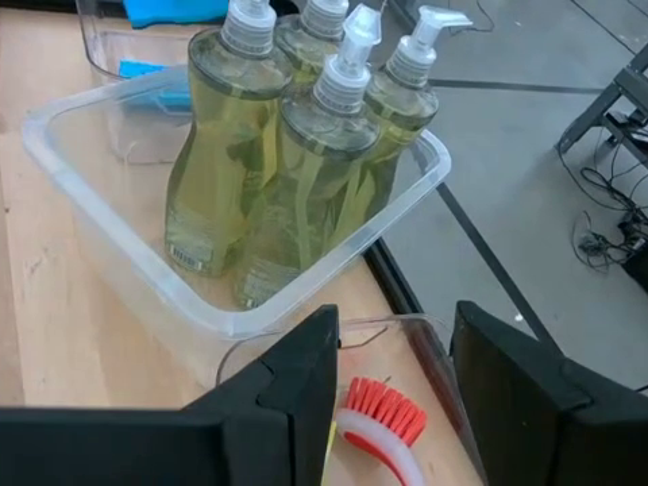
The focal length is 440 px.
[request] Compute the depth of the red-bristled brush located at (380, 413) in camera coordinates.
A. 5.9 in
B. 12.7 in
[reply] B
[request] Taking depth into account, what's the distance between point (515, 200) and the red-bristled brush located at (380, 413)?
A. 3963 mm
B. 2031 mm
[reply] B
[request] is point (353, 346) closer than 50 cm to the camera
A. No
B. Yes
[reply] B
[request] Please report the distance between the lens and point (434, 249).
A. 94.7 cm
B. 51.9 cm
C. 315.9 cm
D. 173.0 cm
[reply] D
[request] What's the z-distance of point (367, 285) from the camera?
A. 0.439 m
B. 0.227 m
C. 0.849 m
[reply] A
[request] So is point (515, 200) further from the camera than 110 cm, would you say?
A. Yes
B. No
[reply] A
